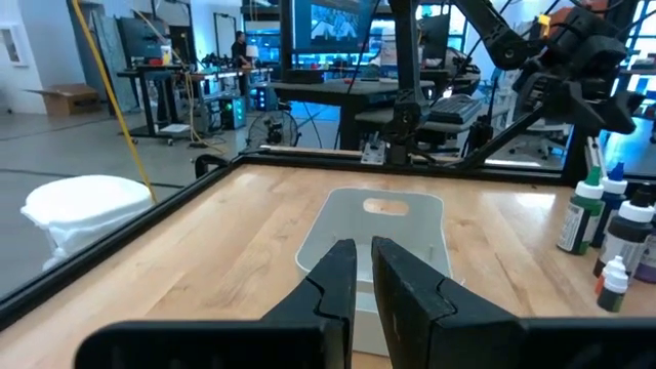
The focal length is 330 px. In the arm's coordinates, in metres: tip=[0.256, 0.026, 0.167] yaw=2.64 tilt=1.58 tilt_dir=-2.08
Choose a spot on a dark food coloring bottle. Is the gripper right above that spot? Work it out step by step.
Dark food coloring bottle: at (629, 229)
Going straight down, the gripper lands: below the image
Offset right in the image ≈ 0.316 m
Offset up in the image ≈ 0.225 m
Image right, in the arm's axes = (cos(yaw), sin(yaw)) = (cos(2.64), sin(2.64)) = (-0.877, 0.481)
Image up, in the arm's axes = (-sin(yaw), cos(yaw)) = (-0.481, -0.877)
Move = offset right * image right + offset up * image up = 0.316 * (-0.877, 0.481) + 0.225 * (-0.481, -0.877) = (-0.385, -0.045) m
Goal = tip + move = (0.256, 0.026) + (-0.385, -0.045) = (-0.129, -0.019) m
Distance to move = sqrt((-0.385)^2 + (-0.045)^2) = 0.388 m
Lined up (within 0.02 m)? 0.388 >= 0.02, so no
